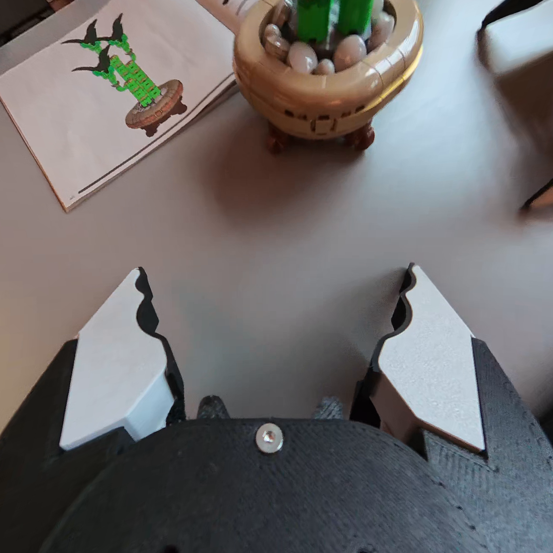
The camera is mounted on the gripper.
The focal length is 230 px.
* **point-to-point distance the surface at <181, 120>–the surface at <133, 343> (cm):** 18.2
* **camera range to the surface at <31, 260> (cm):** 16.8
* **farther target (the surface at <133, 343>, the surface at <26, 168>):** surface at <26, 168>
